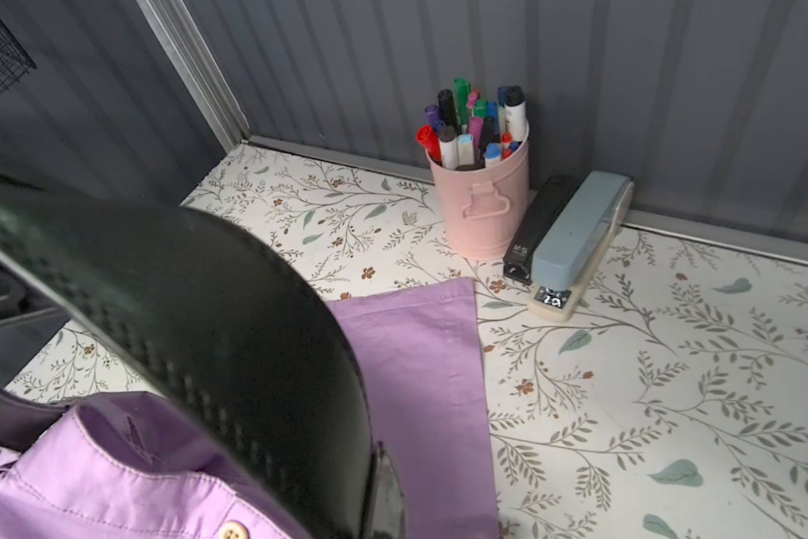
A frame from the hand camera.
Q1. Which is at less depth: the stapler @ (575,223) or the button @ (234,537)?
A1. the button

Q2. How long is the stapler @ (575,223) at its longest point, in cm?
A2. about 14.0 centimetres

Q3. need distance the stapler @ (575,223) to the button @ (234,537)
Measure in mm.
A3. about 351 millimetres

